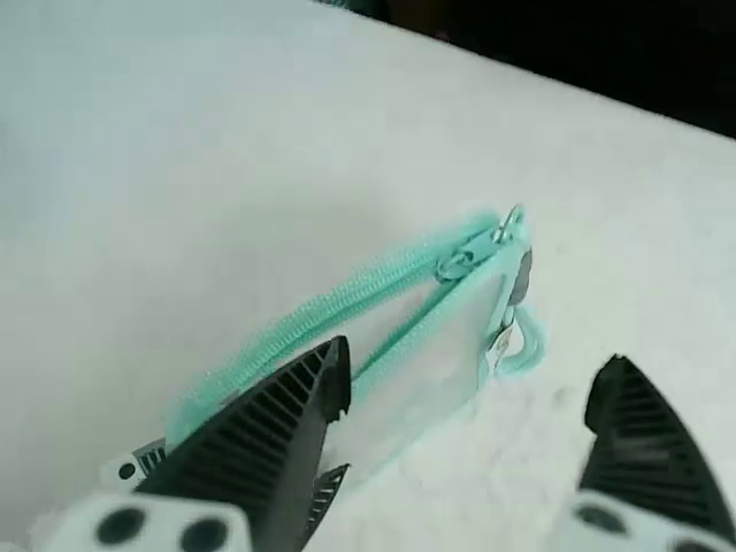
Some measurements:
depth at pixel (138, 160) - 425 millimetres.
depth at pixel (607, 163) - 381 millimetres.
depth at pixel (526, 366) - 343 millimetres.
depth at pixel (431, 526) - 316 millimetres.
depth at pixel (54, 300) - 389 millimetres.
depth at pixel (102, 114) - 445 millimetres.
